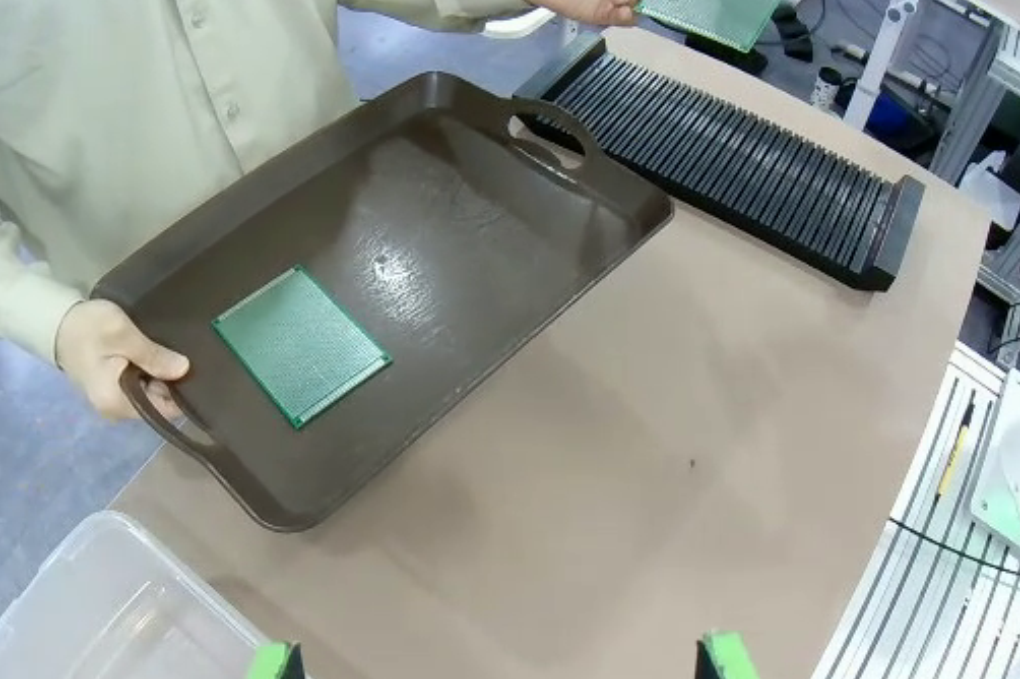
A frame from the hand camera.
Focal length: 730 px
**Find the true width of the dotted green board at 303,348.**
Approximately 8.5 cm.

